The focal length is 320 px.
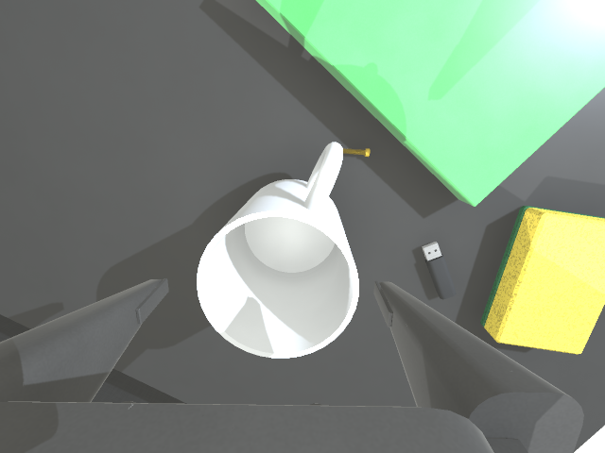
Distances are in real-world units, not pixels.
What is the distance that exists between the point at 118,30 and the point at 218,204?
5.58 inches

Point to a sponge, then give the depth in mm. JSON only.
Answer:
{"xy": [549, 281], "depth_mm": 243}

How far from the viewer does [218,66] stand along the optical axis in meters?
0.23

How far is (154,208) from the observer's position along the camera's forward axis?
0.872ft

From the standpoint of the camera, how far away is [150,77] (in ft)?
0.78

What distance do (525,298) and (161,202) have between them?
0.983 ft

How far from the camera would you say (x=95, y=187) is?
10.33 inches

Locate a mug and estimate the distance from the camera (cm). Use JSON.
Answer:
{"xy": [283, 268], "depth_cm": 27.3}

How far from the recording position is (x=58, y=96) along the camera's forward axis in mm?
243

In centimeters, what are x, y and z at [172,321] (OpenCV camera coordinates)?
(-12.0, 8.8, 29.6)

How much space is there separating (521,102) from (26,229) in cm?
39.4

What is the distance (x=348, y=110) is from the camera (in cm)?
24.0

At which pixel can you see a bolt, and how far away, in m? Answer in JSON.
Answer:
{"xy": [359, 152], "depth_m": 0.244}

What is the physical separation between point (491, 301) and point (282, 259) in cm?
18.3

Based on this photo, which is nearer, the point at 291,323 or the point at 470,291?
the point at 291,323

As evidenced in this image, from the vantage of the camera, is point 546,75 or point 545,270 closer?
point 546,75

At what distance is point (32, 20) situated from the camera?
0.752 ft

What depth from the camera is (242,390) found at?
0.32 m

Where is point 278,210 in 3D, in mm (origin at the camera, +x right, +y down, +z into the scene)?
(-11, -7, 151)
